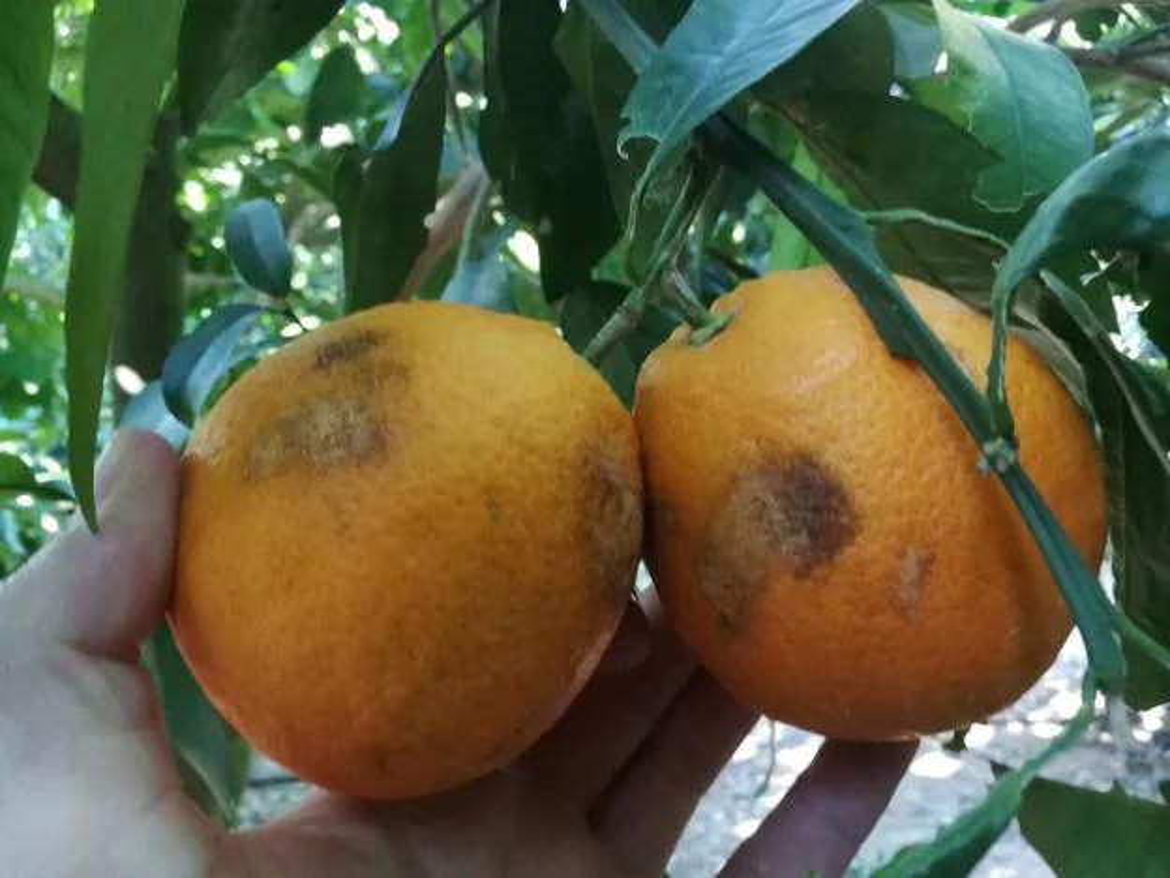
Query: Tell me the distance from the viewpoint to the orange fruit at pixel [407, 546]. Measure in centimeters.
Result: 30.8 centimeters.
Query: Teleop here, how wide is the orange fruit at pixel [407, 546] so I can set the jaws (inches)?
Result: 3.2 inches.
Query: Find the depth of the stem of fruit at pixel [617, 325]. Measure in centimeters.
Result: 34.1 centimeters.
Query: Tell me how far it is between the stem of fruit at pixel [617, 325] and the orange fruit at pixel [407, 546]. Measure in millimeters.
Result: 58 millimeters.
